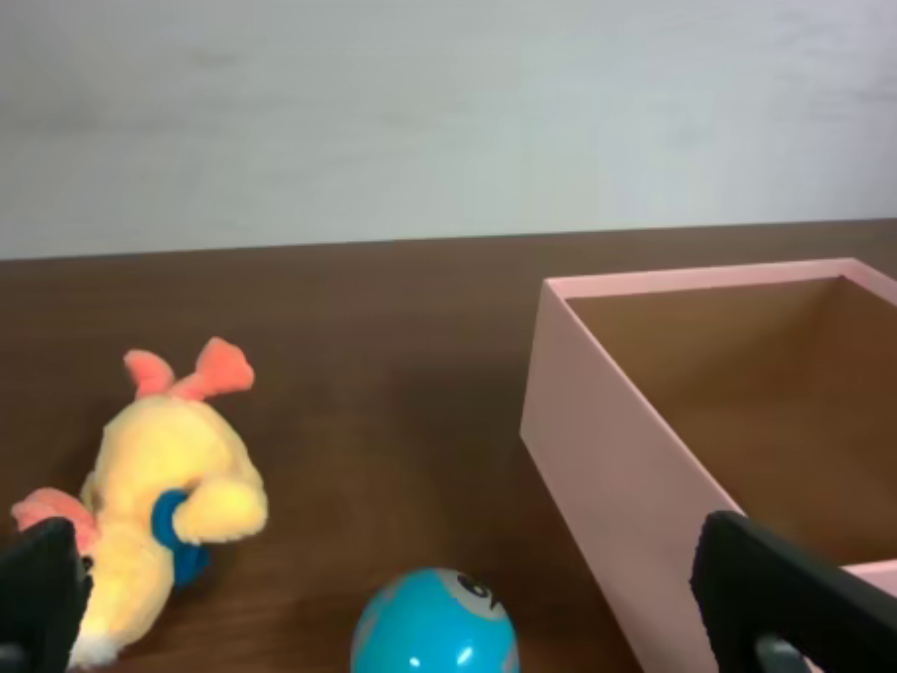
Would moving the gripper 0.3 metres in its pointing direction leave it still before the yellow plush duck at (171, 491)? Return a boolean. False
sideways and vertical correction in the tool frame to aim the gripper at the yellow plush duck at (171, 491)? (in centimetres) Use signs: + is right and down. -9.4, 10.9
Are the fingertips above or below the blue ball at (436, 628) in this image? Above
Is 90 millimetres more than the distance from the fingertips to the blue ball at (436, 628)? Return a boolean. False
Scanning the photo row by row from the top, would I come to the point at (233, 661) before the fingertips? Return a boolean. False
